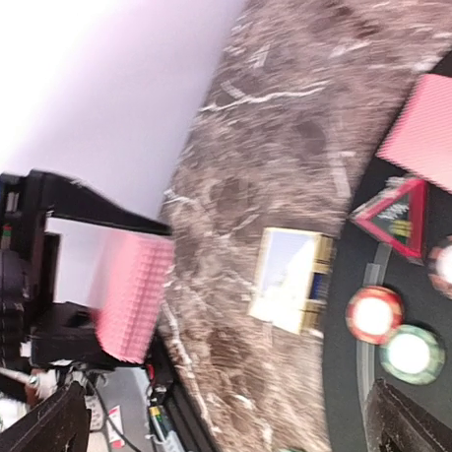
With the gripper camera fixed, should the deck be shifted right or left to centre it horizontally?
Options: left | right
right

in this photo, which way does the deck have to slide to end up at the card box at 293,281: right or left?
Options: right | left
right

quick depth q: does the card box at 293,281 need to go farther from the cam or closer to the cam to get to the deck?
Options: closer | farther
closer

